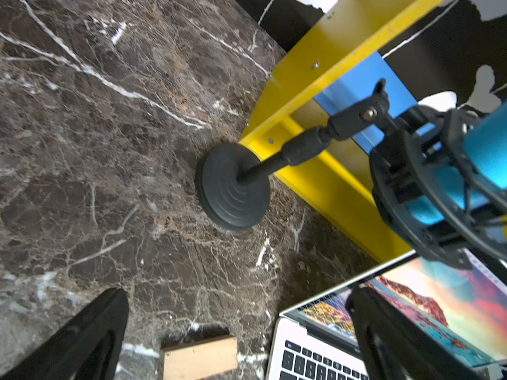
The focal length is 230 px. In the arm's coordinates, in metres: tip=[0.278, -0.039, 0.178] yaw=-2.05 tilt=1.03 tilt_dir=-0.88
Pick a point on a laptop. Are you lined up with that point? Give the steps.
Laptop: at (307, 345)
Going straight down, the gripper lands at: (141, 289)
Error right in the picture ≈ 0.210 m
Error up in the picture ≈ -0.062 m
Picture right, in the arm's axes = (cos(yaw), sin(yaw)) = (cos(-2.05), sin(-2.05)) = (-0.461, -0.887)
Picture up, in the arm's axes = (-sin(yaw), cos(yaw)) = (0.887, -0.461)
Move = error right × picture right + error up × picture up = 0.210 × (-0.461, -0.887) + (-0.062) × (0.887, -0.461) = (-0.152, -0.158) m
Target = tip + move = (0.278, -0.039) + (-0.152, -0.158) = (0.126, -0.197) m
Length of the move = √((-0.152)² + (-0.158)²) = 0.219 m
Lined up (within 0.02 m)? 0.219 ≥ 0.02, so no
